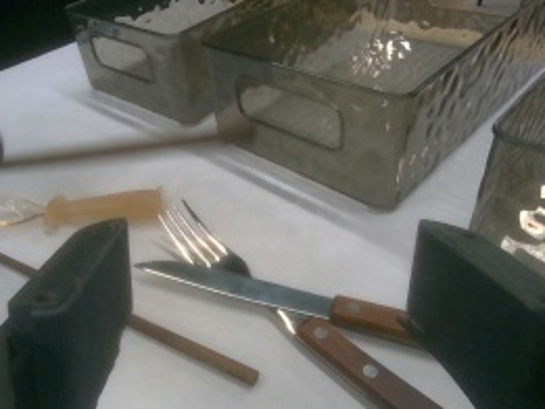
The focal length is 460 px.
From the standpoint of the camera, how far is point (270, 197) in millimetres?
296

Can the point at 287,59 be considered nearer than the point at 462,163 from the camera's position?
No

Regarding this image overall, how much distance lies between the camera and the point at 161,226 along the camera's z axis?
0.918 ft

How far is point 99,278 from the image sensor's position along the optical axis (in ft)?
0.24

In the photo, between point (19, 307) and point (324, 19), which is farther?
point (324, 19)

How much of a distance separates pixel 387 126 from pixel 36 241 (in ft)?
0.72

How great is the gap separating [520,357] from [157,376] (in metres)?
0.17

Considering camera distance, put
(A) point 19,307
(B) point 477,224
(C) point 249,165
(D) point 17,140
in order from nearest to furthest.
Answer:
(A) point 19,307 < (B) point 477,224 < (C) point 249,165 < (D) point 17,140

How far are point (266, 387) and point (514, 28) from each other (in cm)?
27.5

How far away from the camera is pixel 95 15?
41.4 centimetres

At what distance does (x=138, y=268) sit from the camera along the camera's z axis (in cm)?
25.2

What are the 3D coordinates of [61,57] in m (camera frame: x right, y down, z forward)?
(-0.247, -0.172, 0.512)

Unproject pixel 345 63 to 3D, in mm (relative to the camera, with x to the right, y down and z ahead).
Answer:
(67, -132, 438)

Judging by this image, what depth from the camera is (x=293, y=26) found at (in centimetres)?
37.3

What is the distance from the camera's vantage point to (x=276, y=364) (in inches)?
8.03

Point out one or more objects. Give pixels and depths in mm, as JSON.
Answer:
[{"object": "knife", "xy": [237, 284], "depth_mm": 231}, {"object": "fork", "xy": [191, 234], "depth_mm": 272}, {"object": "amber-handled spoon", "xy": [90, 209], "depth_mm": 282}]

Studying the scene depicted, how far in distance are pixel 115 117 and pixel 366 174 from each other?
23.6 centimetres

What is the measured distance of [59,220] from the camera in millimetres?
282
